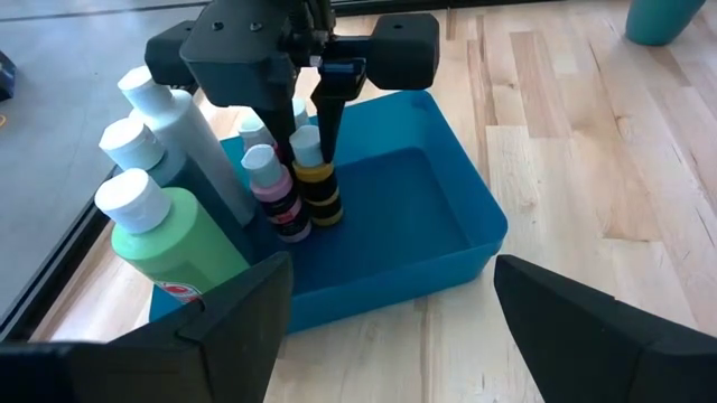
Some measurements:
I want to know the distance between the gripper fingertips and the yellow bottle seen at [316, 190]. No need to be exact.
Distance is 0.21 metres.

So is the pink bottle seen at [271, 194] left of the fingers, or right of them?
For the pink bottle seen at [271, 194], it's left.

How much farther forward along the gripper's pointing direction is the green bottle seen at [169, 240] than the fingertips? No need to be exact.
About 0.07 metres, forward only.

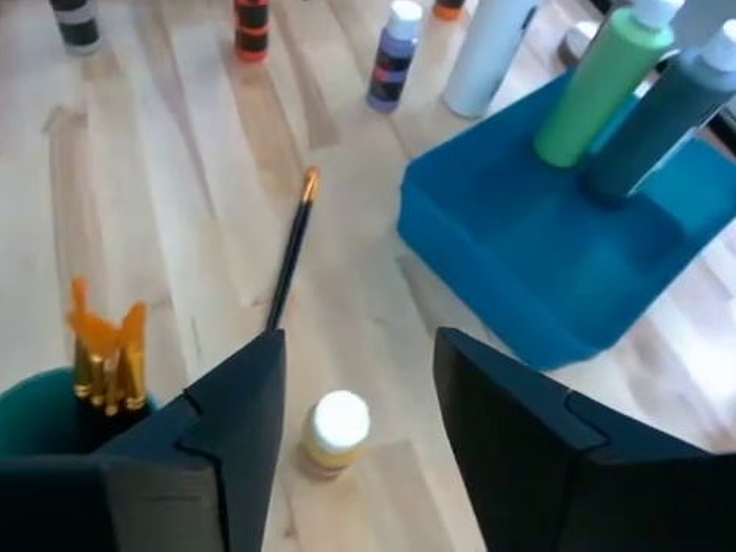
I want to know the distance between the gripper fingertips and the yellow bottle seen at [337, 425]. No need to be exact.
Distance is 0.14 metres.

